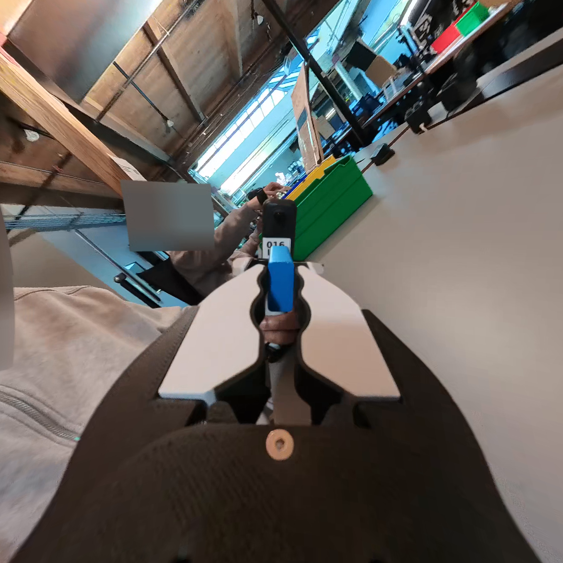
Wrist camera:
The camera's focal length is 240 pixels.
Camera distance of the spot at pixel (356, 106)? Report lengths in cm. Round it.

453cm

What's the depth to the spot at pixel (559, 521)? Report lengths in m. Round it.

0.09m

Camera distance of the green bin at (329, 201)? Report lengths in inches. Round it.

21in

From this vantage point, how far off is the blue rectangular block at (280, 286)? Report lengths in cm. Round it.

13cm

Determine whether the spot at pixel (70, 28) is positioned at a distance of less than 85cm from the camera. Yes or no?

no

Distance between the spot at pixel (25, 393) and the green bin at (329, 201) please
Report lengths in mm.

537mm

